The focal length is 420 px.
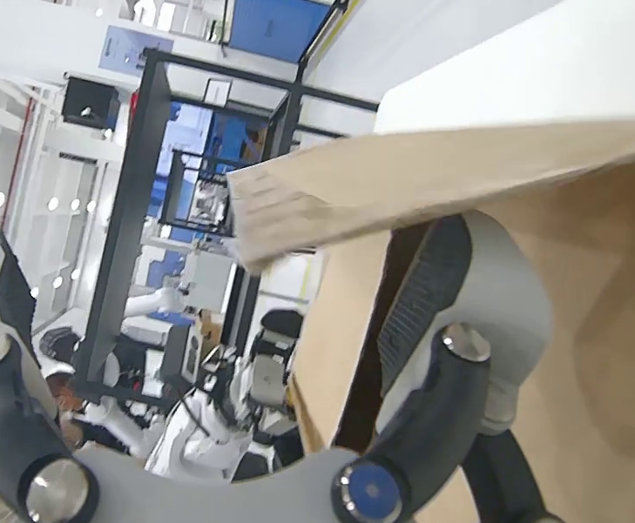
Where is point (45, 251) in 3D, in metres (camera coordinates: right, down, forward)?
(-3.726, -0.010, 5.257)

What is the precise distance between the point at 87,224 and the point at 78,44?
2.902 meters

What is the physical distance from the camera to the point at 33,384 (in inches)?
2.96

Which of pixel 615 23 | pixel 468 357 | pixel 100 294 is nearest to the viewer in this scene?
pixel 468 357

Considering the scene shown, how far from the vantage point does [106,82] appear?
134.81 inches

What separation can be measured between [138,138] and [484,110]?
2.224 feet

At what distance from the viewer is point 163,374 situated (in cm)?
46.2

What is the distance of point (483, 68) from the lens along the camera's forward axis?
19.56 inches

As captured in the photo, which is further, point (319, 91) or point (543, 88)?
point (319, 91)

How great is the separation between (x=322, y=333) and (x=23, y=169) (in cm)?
589.5

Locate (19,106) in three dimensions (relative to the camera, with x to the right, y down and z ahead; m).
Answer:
(-3.961, -1.953, 4.725)

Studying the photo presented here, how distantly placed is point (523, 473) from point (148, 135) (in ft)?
3.184

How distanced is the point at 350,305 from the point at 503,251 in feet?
0.840

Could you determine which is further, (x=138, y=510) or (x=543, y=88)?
(x=543, y=88)

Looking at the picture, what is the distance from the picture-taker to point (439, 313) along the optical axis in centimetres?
8.6

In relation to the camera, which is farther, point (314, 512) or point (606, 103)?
point (606, 103)

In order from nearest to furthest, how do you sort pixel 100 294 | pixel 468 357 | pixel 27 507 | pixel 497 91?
pixel 27 507, pixel 468 357, pixel 497 91, pixel 100 294

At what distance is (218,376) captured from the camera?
53.4cm

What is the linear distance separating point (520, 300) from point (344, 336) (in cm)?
26.0

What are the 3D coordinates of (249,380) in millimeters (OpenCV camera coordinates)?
(-80, 138, 491)

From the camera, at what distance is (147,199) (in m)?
1.062

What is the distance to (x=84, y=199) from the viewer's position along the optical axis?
17.455ft

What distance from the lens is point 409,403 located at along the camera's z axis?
0.255ft
